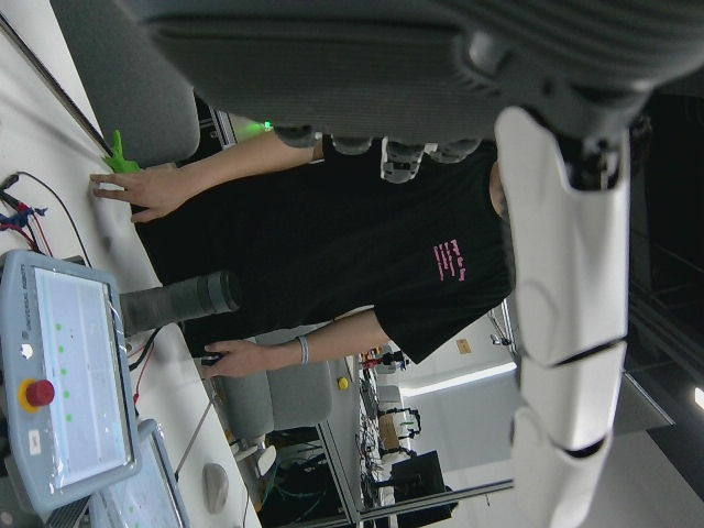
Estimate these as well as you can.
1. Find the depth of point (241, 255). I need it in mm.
1219 mm
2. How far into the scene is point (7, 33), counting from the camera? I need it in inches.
31.6 in
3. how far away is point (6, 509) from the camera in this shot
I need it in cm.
56.7 cm
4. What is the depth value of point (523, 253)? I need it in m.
0.091 m
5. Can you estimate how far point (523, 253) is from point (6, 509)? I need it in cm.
69.4 cm
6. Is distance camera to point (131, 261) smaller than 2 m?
yes
